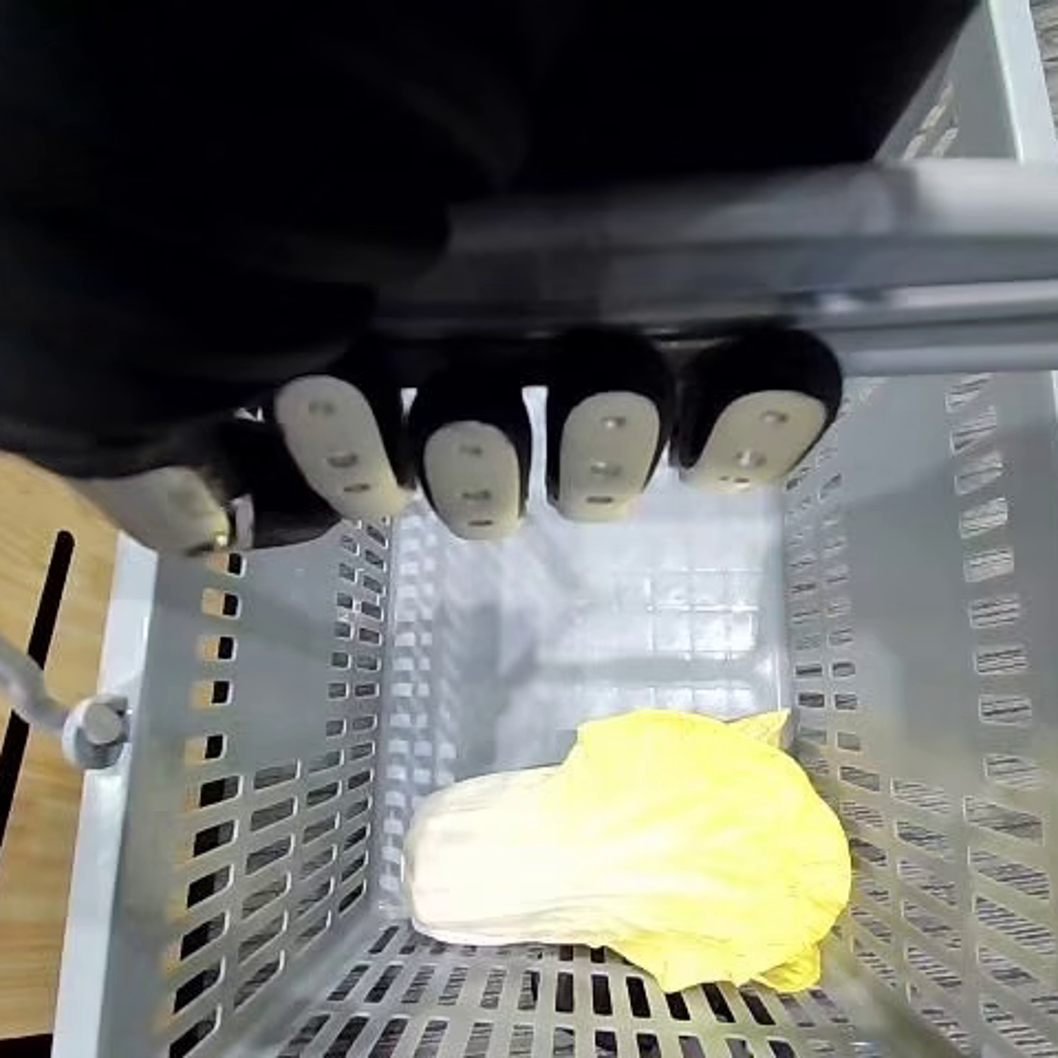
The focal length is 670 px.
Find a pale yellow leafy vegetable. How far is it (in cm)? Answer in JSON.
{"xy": [677, 847], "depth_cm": 27.3}
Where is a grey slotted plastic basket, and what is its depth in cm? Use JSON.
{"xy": [929, 596], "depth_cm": 21.1}
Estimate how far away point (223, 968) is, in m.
0.220
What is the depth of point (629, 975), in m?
0.265
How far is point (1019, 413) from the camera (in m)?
0.163
